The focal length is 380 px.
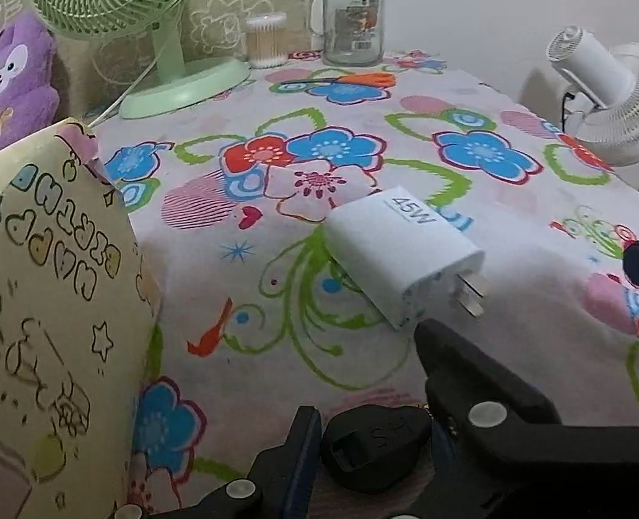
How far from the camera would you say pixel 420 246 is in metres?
0.147

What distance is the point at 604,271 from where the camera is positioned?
0.165 m

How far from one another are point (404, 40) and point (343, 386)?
0.615 meters

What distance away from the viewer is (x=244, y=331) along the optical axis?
15.6 cm

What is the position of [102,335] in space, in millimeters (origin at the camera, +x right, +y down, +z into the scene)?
(-74, 22, 111)

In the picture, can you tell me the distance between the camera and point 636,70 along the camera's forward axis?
45.1 cm

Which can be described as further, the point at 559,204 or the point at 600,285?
the point at 559,204

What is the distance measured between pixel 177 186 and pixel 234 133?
8.3 cm

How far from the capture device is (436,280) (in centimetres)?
14.0

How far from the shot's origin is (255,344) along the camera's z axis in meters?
0.150

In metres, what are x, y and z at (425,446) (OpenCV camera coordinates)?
(0.033, 0.060, 0.109)

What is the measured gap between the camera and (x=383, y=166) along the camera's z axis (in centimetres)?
24.3

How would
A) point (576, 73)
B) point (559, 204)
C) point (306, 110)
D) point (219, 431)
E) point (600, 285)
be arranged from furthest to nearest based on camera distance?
point (576, 73) > point (306, 110) > point (559, 204) > point (600, 285) > point (219, 431)

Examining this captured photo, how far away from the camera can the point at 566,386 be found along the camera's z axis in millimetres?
121

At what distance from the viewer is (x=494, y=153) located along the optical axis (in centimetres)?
25.7

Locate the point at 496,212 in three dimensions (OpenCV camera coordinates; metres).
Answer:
(0.101, -0.030, 0.203)

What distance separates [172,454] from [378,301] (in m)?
0.100

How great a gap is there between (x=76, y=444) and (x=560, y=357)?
6.98 inches

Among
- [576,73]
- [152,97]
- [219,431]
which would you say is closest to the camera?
[219,431]

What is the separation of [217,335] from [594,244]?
0.685 feet

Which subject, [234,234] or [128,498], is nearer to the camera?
[128,498]

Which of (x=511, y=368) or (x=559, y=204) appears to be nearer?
(x=511, y=368)

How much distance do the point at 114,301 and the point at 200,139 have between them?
0.720ft
